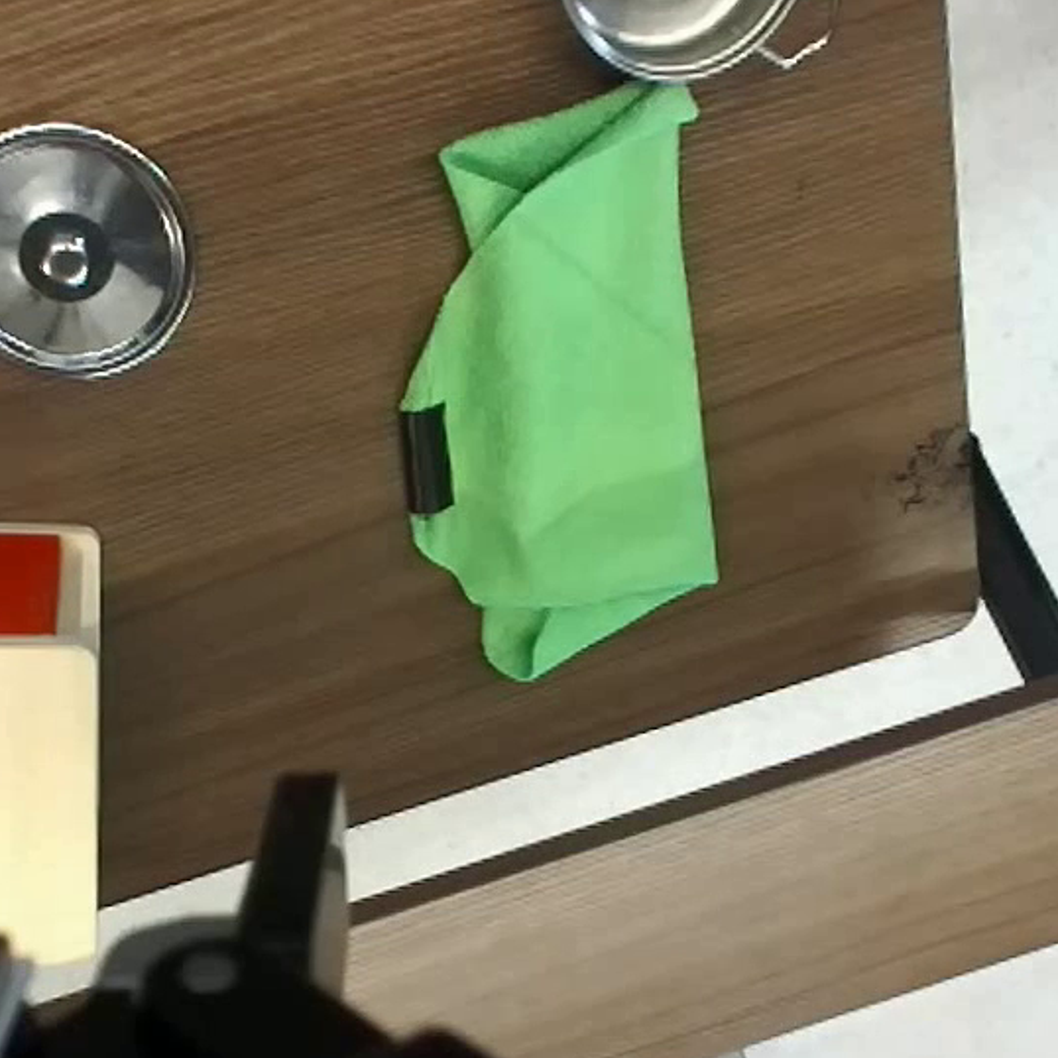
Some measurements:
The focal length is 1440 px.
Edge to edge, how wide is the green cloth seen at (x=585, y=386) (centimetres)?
approximately 12.6 centimetres
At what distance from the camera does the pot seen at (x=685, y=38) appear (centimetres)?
approximately 55.9 centimetres
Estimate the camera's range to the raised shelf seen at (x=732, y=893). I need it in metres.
approximately 0.611 metres
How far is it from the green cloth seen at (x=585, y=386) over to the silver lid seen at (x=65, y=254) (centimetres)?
approximately 21.5 centimetres
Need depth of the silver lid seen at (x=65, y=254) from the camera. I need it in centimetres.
approximately 56.5 centimetres
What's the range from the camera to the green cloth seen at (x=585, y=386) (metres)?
approximately 0.610 metres
